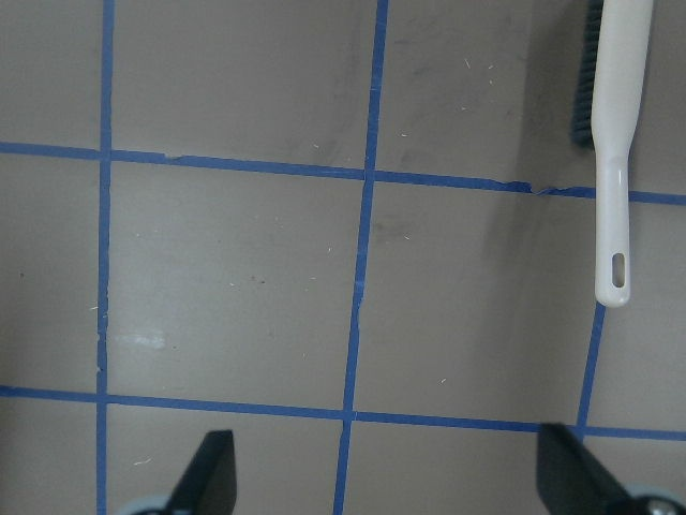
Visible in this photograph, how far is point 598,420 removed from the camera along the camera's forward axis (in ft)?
1.660

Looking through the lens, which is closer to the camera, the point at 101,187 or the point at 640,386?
the point at 101,187

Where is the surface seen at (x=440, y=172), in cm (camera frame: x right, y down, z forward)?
(8.9, -8.1, 46.4)

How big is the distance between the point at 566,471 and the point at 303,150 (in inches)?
14.96

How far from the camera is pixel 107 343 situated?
48.9 centimetres

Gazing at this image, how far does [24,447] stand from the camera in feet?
1.663

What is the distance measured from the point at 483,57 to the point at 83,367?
0.483 meters

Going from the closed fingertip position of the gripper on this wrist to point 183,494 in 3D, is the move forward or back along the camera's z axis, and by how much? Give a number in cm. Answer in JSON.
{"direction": "back", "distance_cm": 4.8}

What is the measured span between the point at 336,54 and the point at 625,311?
14.60 inches

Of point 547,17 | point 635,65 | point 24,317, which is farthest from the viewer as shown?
point 24,317

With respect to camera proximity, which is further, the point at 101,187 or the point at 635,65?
the point at 101,187

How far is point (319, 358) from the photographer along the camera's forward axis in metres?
0.493

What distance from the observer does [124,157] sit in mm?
459

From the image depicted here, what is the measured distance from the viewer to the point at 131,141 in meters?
0.457

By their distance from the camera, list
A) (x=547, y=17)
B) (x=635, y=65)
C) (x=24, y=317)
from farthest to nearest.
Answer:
(x=24, y=317), (x=547, y=17), (x=635, y=65)

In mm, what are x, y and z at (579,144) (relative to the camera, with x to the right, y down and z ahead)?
(218, -107, 461)

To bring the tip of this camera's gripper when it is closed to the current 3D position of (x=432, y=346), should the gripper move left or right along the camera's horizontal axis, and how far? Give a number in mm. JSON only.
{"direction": "right", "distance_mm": 75}

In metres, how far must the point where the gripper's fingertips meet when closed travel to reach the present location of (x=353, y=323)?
0.326

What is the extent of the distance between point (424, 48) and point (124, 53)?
0.882 ft

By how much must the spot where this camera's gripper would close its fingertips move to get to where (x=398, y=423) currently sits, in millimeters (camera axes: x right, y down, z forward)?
(42, 108, 344)

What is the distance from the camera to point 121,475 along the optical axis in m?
0.513

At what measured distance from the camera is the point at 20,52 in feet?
1.453

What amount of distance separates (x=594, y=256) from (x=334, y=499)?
1.174ft

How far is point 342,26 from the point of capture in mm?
443

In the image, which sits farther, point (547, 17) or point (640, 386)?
point (640, 386)

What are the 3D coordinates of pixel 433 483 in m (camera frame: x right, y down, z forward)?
(0.093, 0.232, 0.516)

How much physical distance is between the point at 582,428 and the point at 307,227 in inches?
13.63
